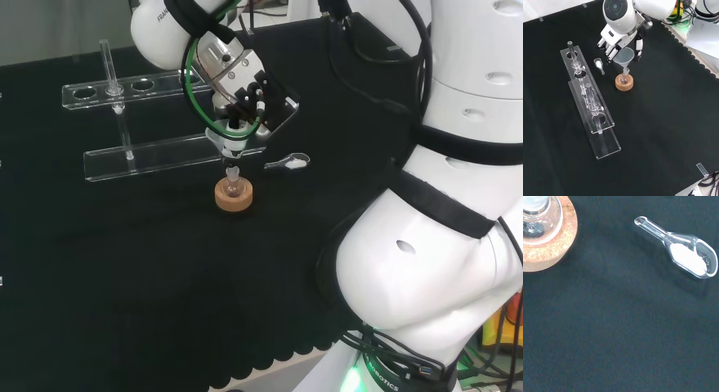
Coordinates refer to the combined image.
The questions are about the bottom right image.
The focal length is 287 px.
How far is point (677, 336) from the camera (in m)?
0.30
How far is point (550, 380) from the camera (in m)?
0.24
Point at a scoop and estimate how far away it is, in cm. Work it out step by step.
Position in the image: (686, 255)
Endpoints: (634, 219), (717, 269)
Span in the image = √((717 - 634)² + (269 - 219)²) = 97 px
Physical span ≈ 10.8 cm
Depth = focal length × physical span / span in the image = 287 × 10.8 / 97 = 32.0 cm
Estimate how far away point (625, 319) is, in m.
0.28
